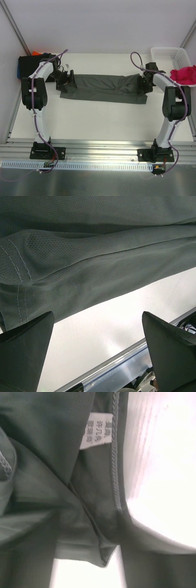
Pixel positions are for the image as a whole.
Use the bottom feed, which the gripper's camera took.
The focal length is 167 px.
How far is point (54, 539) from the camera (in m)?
0.134
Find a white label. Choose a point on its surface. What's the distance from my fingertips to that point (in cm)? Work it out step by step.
Where the fingertips would meet: at (86, 513), depth ≈ 14.9 cm
White label: at (97, 430), depth ≈ 12.6 cm
Forward = object depth - fingertip depth = 12.6 - 14.9 = -2.3 cm
Right of the fingertips ≈ 0.8 cm
Down from the fingertips ≈ -6.5 cm
Straight-line distance = √(forward² + right² + down²) = √((-2.3)² + 0.8² + (-6.5)²) = 6.9 cm
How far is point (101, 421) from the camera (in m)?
0.123
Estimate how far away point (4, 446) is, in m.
0.131
